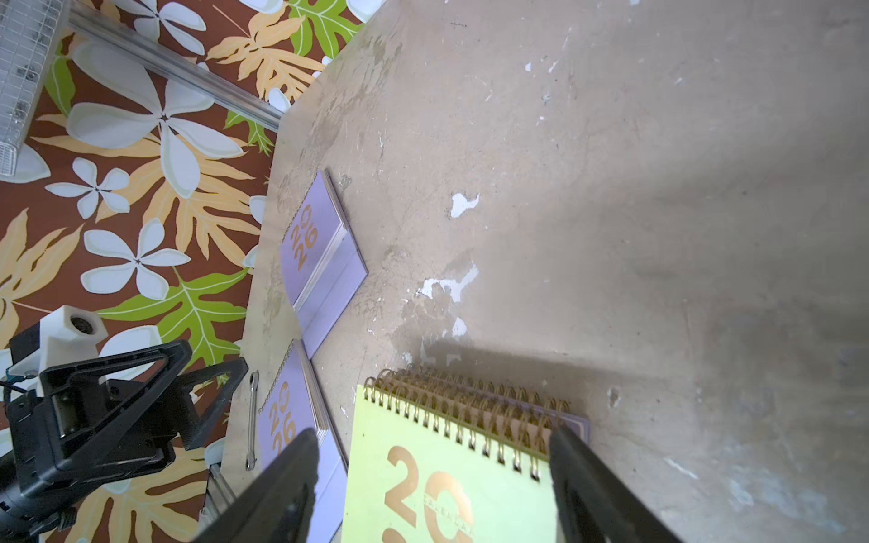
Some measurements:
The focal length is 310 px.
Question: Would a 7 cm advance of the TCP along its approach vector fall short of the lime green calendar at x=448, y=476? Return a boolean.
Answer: false

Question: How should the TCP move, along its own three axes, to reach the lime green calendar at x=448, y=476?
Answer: right: 0.7 cm / down: 7.2 cm / forward: 3.5 cm

